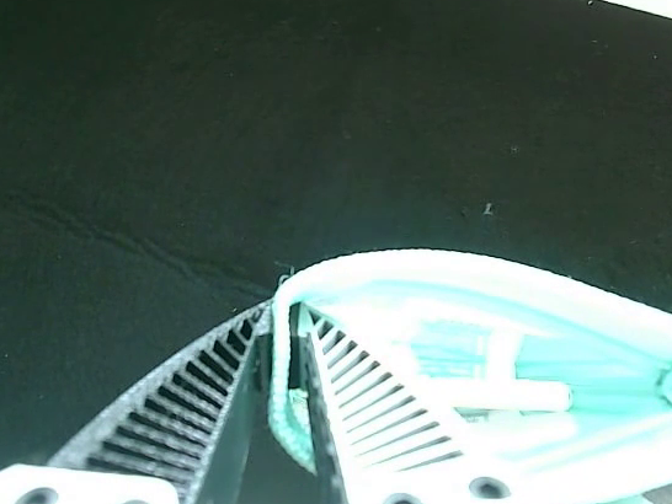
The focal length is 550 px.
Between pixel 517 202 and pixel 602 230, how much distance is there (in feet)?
0.157

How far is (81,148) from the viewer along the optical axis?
331 millimetres

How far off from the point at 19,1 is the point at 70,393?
25.9 centimetres

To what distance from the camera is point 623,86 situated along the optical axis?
33.8 cm

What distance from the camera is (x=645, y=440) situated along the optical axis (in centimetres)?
13.7

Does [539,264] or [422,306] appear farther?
[539,264]

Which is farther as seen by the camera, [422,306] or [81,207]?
[81,207]

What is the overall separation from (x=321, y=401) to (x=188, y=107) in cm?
27.8

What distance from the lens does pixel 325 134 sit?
333 millimetres

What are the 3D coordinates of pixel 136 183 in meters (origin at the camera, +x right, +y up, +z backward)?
(-0.117, 0.040, -0.324)

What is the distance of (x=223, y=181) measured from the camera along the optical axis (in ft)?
1.063

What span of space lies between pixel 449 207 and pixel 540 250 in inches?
2.16

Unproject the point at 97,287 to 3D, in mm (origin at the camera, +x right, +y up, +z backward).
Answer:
(-131, -19, -305)

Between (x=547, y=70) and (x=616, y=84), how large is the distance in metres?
0.041

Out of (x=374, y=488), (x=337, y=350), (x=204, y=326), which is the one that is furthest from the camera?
(x=204, y=326)

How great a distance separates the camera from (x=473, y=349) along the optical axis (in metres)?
0.147

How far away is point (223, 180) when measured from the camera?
12.76 inches

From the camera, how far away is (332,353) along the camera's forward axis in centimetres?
11.3

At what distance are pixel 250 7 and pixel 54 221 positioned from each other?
0.595 ft

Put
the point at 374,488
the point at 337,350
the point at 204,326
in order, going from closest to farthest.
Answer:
the point at 374,488, the point at 337,350, the point at 204,326

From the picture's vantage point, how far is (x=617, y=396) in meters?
0.145

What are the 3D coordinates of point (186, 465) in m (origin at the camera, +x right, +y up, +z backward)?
(-0.023, -0.032, -0.085)
